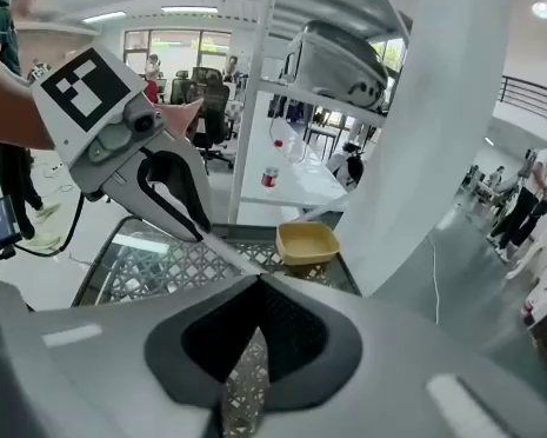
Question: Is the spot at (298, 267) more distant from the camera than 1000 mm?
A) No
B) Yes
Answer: A) No

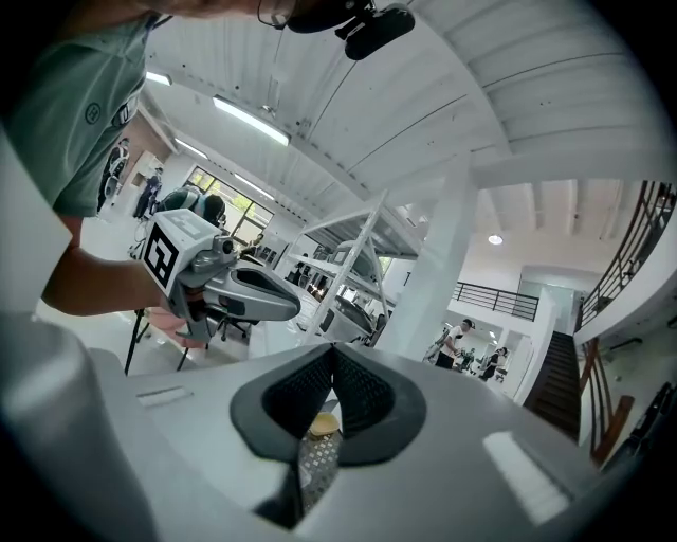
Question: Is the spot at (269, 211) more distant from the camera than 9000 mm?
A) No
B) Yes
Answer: A) No

